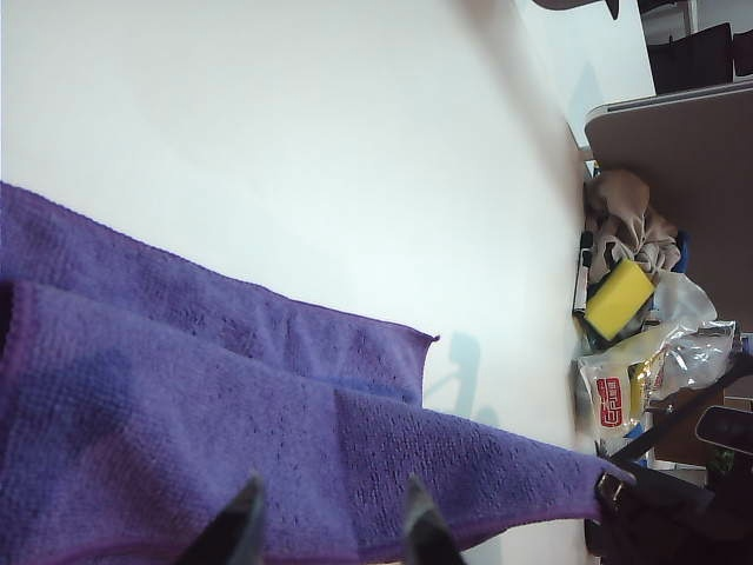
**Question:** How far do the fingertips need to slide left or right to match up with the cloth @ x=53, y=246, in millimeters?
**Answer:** Looks like 95 mm to the left.

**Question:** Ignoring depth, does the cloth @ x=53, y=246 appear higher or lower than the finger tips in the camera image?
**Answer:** In the camera image, the cloth @ x=53, y=246 appears higher than the finger tips.

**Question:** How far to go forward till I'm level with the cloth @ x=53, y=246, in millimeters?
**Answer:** I'd say 87 mm.

